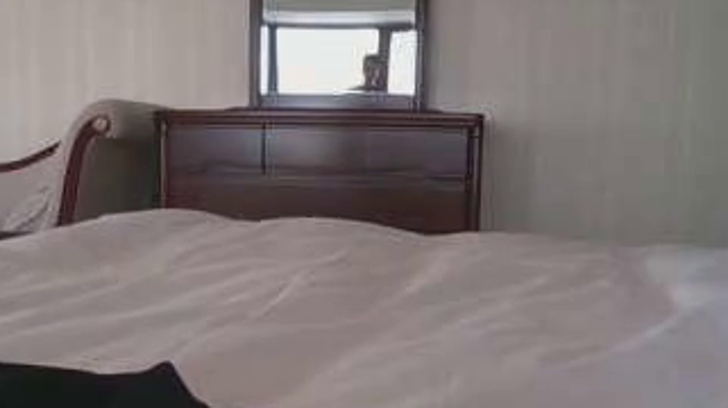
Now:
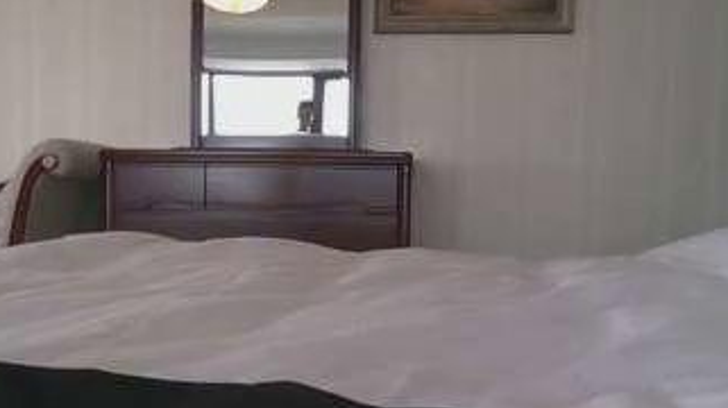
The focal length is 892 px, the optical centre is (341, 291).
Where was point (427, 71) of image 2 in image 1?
[501, 24]
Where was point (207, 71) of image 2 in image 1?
[267, 24]
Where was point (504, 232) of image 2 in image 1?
[581, 198]
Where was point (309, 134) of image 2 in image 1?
[374, 93]
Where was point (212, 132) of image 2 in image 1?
[272, 90]
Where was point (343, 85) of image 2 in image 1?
[411, 38]
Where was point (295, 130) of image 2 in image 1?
[360, 87]
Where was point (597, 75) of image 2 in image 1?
[688, 29]
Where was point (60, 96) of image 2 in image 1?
[115, 52]
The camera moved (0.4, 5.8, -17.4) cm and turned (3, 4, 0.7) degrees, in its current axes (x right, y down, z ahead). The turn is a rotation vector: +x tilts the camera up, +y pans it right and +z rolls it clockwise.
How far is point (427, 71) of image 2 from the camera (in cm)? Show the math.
Same point in image 1: (501, 24)
Lens distortion: small
Without the rotation = (501, 24) rotated by (-3, -4, -0.7) degrees = (433, 75)
Parallax in x = 433 − 427 = 6 px, too small to triangulate
Estimated depth ≈ 366.4 cm
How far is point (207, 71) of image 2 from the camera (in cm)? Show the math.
Same point in image 1: (267, 24)
Lens distortion: small
Without the rotation = (267, 24) rotated by (-3, -4, -0.7) degrees = (202, 73)
Parallax in x = 202 − 207 = -5 px, too small to triangulate
Estimated depth ≈ 370.7 cm
